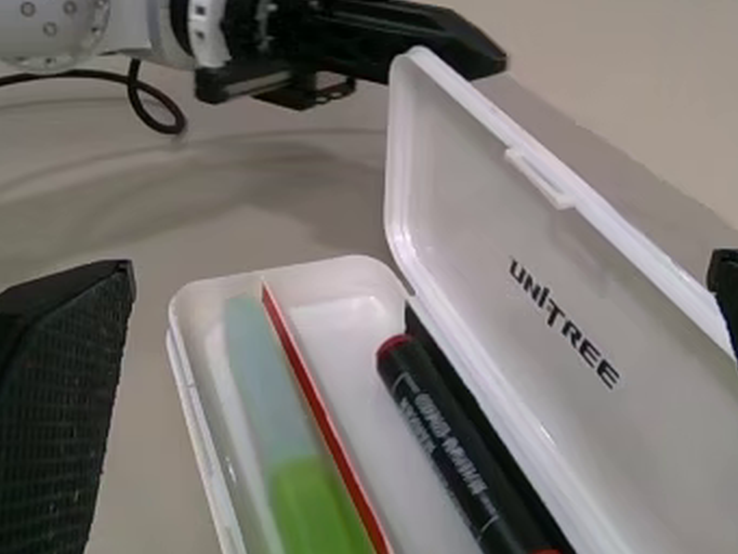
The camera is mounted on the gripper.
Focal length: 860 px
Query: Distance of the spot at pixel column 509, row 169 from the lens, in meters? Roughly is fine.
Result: around 0.26 m
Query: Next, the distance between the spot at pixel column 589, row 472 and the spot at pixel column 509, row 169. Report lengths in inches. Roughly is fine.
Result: around 4 in
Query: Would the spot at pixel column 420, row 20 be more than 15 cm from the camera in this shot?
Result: yep
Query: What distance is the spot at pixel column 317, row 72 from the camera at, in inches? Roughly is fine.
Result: around 14 in
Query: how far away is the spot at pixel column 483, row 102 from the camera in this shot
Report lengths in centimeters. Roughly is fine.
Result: around 27 cm
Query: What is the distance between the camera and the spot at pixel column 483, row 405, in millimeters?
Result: around 286 mm
